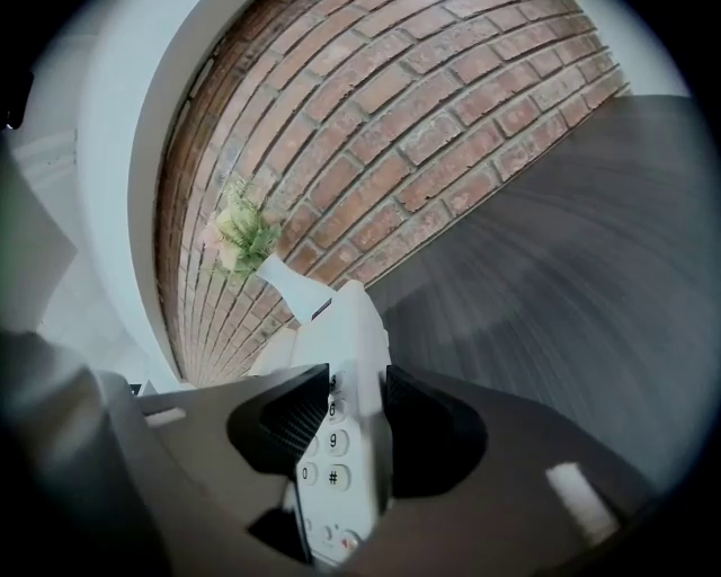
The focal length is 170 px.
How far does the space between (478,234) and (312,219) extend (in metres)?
0.310

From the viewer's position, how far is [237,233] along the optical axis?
0.228 meters

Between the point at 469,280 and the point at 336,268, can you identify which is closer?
the point at 469,280

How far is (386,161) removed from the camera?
26.4cm

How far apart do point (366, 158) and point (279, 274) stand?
10.79 inches

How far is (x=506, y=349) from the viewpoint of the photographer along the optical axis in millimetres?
105

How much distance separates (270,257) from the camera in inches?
12.14

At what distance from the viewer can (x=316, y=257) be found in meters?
0.390

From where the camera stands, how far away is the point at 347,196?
30.8 cm

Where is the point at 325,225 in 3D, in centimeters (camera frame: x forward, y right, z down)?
(34.7, -7.3, -12.7)

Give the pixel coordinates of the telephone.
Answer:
[337, 441]

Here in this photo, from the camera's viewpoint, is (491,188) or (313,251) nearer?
(491,188)

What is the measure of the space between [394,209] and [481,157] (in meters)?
0.194

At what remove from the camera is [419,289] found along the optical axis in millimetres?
250

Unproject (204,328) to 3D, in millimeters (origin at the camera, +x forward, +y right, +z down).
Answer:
(696, -808, 224)

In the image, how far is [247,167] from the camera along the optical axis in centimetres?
29.1

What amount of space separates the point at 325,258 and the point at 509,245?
344 mm

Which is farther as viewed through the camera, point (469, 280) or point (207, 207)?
point (207, 207)
